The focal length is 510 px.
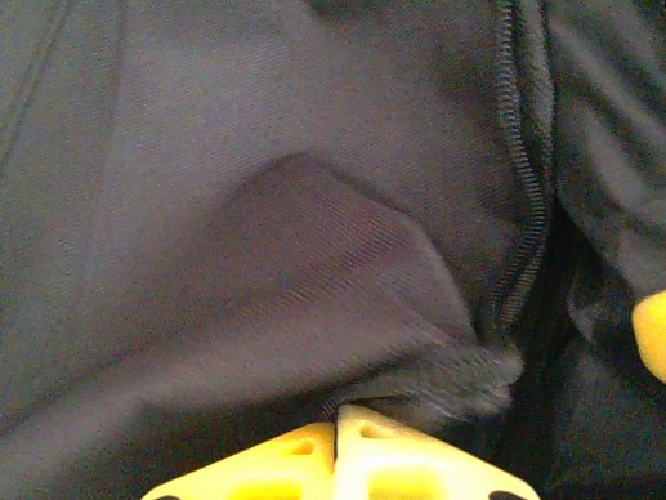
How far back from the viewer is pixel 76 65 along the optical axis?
0.553ft

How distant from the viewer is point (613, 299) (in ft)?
0.38

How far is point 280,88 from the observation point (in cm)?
16.3

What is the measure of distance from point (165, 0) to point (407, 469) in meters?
0.17

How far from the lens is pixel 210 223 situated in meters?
0.16

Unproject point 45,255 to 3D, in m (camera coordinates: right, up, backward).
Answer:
(-0.089, -0.002, -0.155)

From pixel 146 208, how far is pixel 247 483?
0.11 m

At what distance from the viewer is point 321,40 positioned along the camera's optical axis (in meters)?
0.17

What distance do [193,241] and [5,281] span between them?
0.06 meters

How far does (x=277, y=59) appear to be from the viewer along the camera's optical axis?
0.542 feet

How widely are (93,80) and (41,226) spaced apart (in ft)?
0.17

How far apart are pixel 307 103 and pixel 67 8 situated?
9.2 centimetres

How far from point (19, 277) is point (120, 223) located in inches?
1.41

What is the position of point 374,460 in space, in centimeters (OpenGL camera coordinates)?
(0.6, -3.0, -7.2)

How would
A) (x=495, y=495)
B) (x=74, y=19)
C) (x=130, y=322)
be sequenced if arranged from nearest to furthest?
(x=495, y=495) < (x=130, y=322) < (x=74, y=19)

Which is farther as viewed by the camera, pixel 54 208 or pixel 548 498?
pixel 54 208

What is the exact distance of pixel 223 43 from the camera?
0.17 metres

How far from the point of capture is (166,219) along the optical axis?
156 mm

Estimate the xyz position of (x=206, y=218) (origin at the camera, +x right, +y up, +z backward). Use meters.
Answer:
(-0.039, 0.010, -0.157)

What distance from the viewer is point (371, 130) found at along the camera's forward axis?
161mm

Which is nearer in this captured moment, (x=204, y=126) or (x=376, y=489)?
(x=376, y=489)

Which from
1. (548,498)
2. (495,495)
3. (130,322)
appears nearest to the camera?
(495,495)
